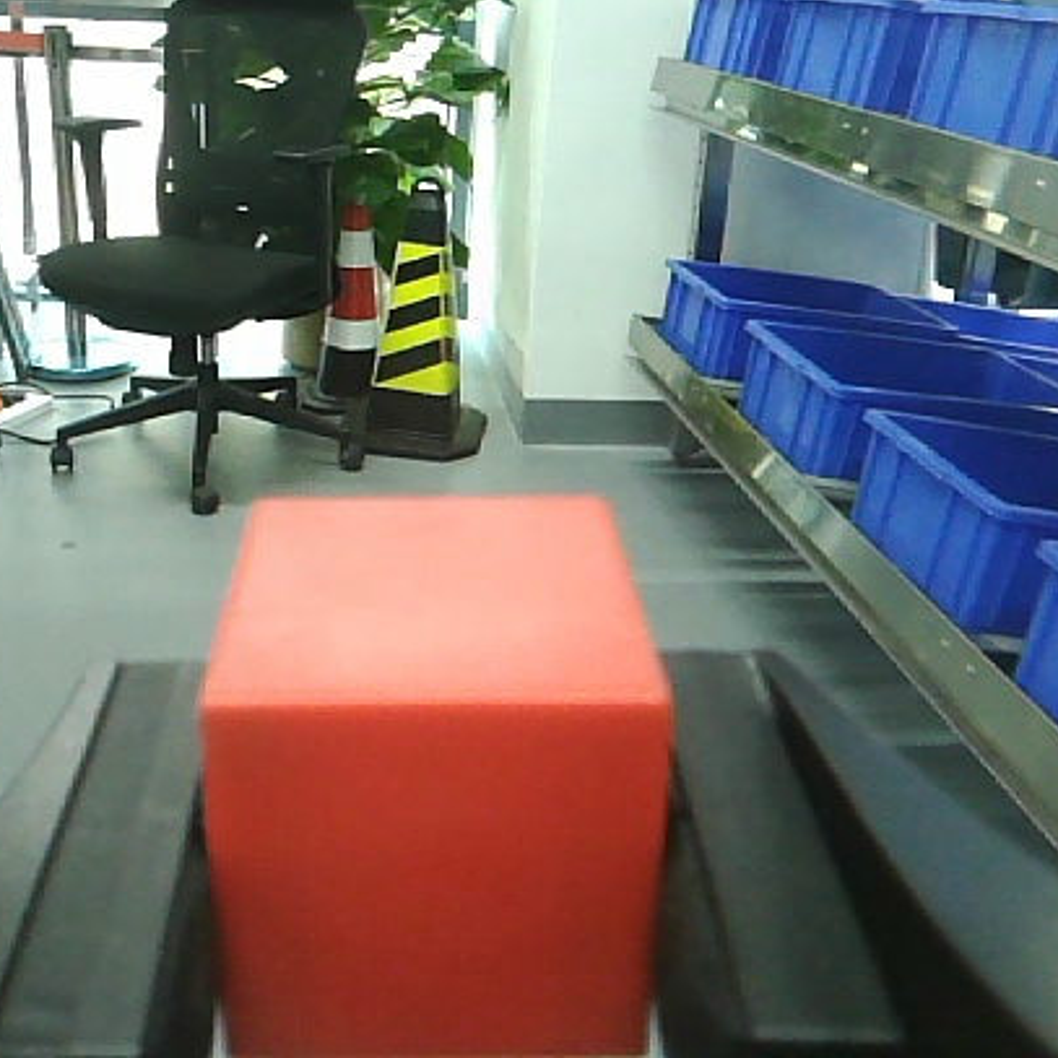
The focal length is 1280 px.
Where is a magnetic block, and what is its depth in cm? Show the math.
Position in the image: (438, 708)
Edges: (207, 779), (667, 774)
Size in pixels = √((667 - 207)² + (779 - 774)²) = 460 px
Actual size ≈ 3.1 cm
Depth = focal length · actual size / size in pixels = 1280 · 3.1 / 460 = 8.6 cm
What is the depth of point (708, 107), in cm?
238.3
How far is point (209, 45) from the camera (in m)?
2.981
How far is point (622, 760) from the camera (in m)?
0.086
